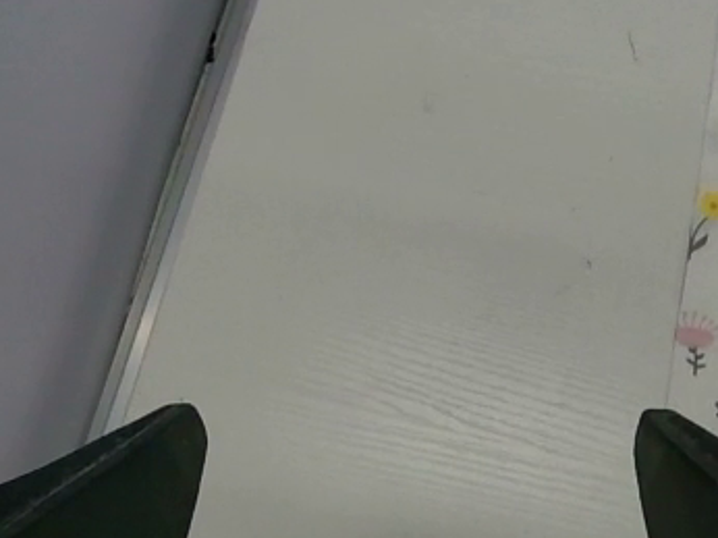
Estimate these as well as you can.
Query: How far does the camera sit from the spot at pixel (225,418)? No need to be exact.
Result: Maybe 0.38 m.
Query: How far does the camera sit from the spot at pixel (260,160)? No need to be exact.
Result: Maybe 0.41 m.
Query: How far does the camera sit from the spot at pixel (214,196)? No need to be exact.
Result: Maybe 0.41 m.
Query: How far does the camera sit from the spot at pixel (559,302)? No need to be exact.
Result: Maybe 0.37 m.
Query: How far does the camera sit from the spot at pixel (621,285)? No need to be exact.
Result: Maybe 0.37 m.
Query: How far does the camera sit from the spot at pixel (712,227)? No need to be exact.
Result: Maybe 0.37 m.
